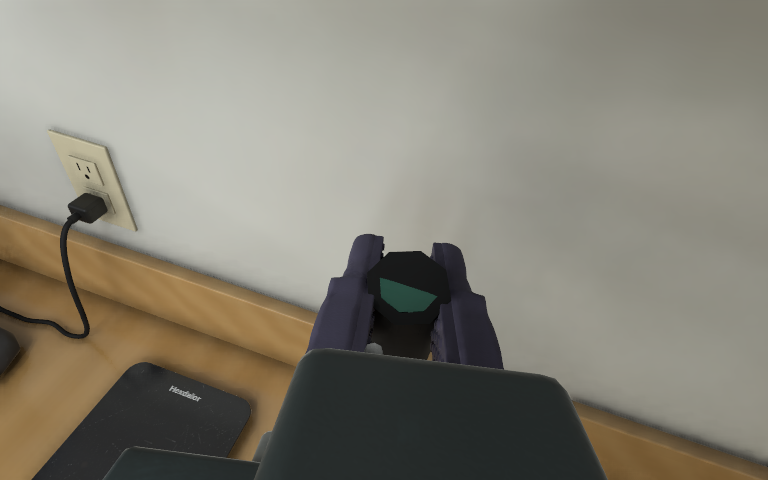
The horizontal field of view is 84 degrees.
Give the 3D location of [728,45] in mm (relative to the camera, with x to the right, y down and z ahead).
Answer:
(188, -106, 232)

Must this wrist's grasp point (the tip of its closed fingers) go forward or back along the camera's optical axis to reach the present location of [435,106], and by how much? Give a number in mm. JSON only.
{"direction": "forward", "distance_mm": 136}

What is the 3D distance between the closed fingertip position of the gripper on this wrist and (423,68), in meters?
0.175

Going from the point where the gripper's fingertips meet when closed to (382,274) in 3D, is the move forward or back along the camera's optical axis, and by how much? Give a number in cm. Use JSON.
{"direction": "back", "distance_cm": 4.1}

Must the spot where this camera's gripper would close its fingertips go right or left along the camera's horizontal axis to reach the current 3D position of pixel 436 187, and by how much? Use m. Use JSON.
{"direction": "right", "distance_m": 0.034}

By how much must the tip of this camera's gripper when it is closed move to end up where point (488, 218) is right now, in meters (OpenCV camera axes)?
(0.078, -0.025, 0.184)

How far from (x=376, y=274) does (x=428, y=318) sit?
0.020 meters

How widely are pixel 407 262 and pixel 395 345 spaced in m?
0.027

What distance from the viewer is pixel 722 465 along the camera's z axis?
43.3cm

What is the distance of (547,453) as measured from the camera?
3.9cm

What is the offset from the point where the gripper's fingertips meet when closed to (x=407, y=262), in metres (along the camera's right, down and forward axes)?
(-0.002, 0.000, -0.038)

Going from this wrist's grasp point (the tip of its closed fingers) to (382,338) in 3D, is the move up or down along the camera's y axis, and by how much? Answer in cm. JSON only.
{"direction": "down", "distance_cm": 2.4}

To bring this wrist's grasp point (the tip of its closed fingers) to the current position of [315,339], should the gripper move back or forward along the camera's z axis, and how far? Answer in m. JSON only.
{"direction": "back", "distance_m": 0.066}

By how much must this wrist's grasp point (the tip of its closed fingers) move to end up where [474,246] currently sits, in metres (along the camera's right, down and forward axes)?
(0.071, -0.001, 0.207)

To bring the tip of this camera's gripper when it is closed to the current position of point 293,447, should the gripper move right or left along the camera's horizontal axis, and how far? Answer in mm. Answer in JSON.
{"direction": "left", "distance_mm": 17}

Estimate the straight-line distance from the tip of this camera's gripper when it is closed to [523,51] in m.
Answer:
0.176

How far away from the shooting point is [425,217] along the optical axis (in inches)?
14.62

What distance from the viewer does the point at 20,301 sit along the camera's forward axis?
1.967 ft

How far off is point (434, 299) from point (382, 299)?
0.050ft

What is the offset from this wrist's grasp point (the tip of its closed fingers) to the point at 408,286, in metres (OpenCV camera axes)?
(-0.001, 0.007, -0.042)
